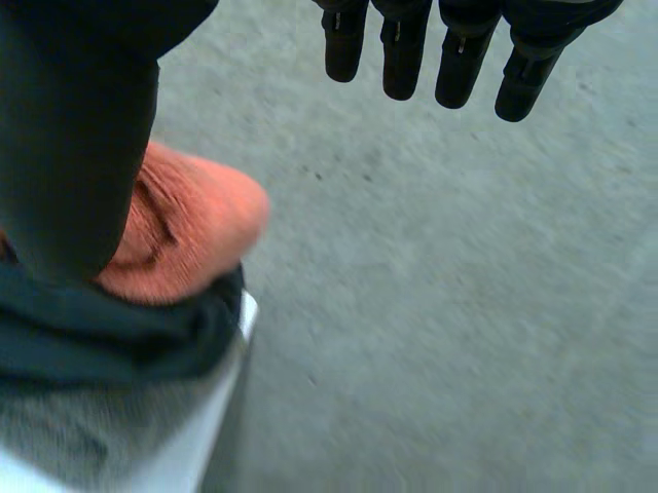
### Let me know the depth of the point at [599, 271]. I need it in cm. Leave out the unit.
65.8

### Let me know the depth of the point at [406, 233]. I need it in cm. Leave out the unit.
63.4

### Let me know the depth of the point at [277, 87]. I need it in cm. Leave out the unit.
59.0

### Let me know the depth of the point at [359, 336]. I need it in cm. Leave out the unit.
65.8

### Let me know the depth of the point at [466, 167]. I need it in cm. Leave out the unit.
62.1

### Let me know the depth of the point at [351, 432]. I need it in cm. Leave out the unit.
68.5

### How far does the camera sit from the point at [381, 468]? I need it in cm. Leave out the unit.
69.9

